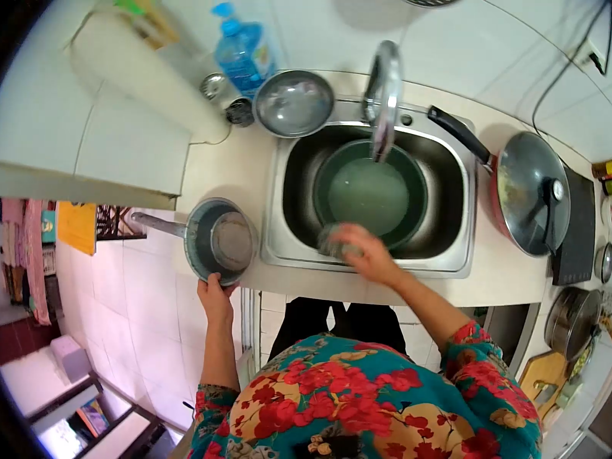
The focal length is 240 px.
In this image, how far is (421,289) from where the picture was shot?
353 millimetres

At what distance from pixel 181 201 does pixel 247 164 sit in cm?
20.1

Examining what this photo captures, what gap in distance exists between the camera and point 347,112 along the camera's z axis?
0.43m

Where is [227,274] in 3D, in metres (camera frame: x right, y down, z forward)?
(-0.167, 0.093, 0.471)

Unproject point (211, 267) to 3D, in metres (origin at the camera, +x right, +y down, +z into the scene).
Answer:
(-0.210, 0.082, 0.490)

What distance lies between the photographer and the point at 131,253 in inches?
50.66

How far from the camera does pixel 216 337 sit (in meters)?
0.38

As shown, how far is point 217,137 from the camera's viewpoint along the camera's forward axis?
52.1 cm

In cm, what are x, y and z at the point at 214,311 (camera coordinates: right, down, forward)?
(-17.4, 15.2, 39.7)

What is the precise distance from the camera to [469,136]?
349 mm

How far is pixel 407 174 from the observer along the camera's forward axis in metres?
0.55

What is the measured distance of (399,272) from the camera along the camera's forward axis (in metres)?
0.38

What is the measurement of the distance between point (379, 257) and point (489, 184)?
333 millimetres

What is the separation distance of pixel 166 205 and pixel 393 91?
547 millimetres

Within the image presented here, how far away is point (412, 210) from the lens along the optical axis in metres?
0.55
